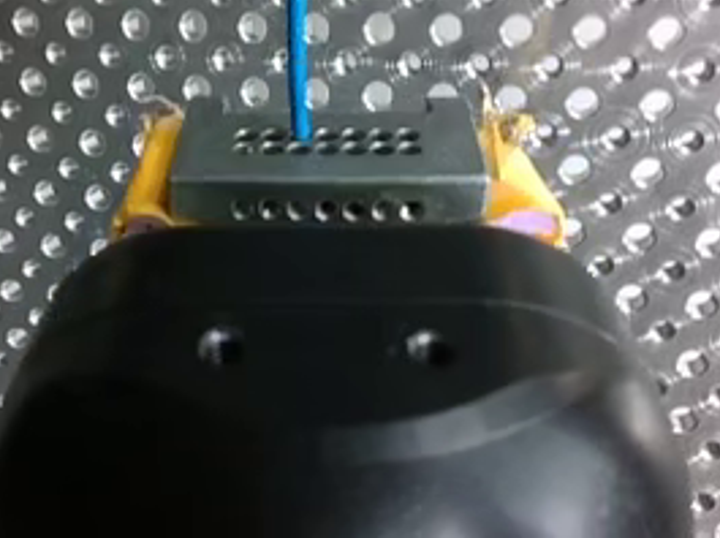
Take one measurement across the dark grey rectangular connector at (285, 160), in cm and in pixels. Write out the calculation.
Real span ≈ 4.2 cm
Endpoints: (177, 160), (482, 160)
Span in pixels = 482 - 177 = 305 px
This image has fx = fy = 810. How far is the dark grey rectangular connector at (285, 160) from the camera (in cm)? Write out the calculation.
Depth = focal length * real span / span in pixels = 810 * 4.2 / 305 = 11.2 cm
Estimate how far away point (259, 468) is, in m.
0.064
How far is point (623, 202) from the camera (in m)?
0.245
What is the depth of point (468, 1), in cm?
23.7
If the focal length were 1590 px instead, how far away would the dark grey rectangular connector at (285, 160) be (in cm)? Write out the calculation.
Depth = focal length * real span / span in pixels = 1590 * 4.2 / 305 = 21.9 cm
